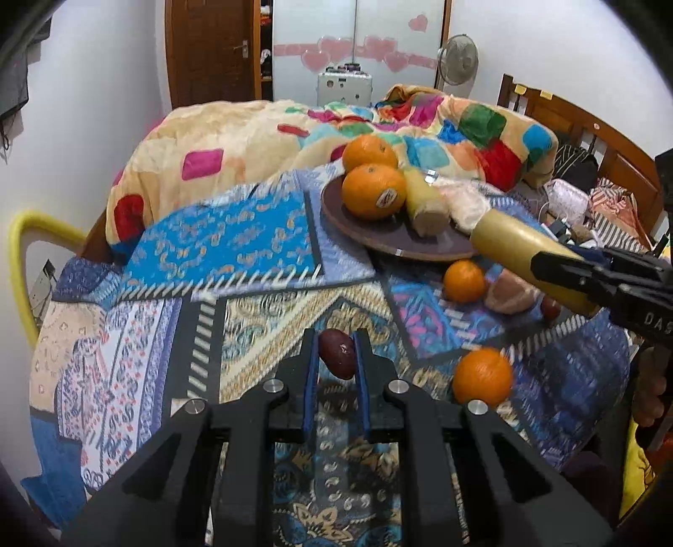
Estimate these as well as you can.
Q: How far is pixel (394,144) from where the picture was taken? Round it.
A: About 0.54 m from the camera.
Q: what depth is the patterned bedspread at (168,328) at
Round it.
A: I'd estimate 0.16 m.
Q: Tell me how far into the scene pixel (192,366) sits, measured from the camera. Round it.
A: Roughly 0.14 m from the viewpoint.
